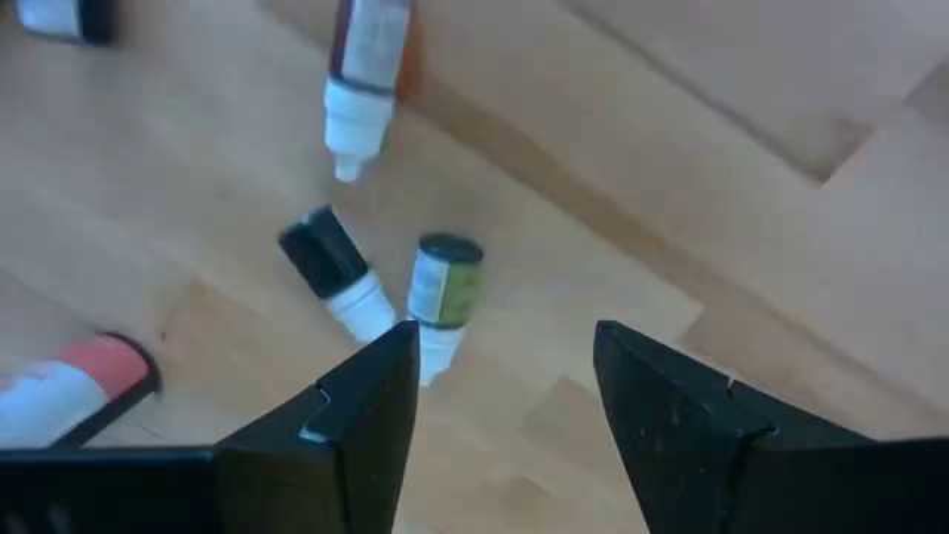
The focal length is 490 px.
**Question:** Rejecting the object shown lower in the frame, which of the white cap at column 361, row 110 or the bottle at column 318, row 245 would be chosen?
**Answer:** the white cap

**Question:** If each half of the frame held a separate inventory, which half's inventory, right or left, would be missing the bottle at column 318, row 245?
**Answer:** right

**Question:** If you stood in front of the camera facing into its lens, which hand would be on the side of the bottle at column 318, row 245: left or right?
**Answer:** right

